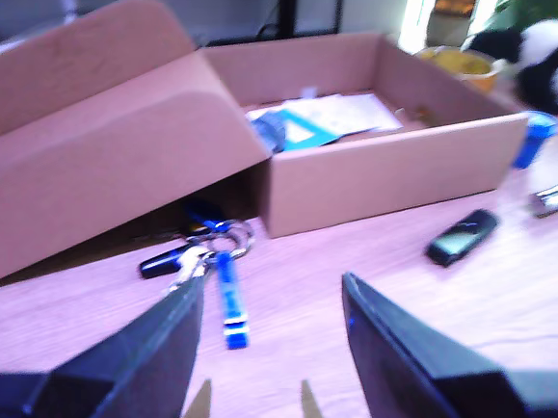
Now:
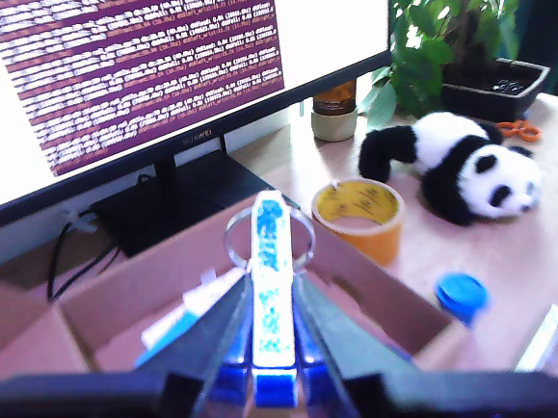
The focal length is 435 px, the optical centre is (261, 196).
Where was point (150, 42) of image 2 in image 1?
out of view
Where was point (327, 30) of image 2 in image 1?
out of view
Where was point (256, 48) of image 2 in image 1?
out of view
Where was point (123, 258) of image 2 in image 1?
hidden
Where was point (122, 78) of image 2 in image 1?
out of view
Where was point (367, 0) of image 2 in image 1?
out of view
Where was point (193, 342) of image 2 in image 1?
on the gripper
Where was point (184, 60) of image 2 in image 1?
out of view
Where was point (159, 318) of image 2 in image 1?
[263, 109]
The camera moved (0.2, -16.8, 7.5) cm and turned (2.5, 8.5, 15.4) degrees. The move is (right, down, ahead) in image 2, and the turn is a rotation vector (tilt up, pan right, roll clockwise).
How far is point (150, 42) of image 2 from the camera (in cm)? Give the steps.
In image 1: out of view, so can't triangulate
Estimated depth: about 35.6 cm
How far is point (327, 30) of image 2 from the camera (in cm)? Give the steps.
In image 1: out of view, so can't triangulate
Estimated depth: about 47.0 cm
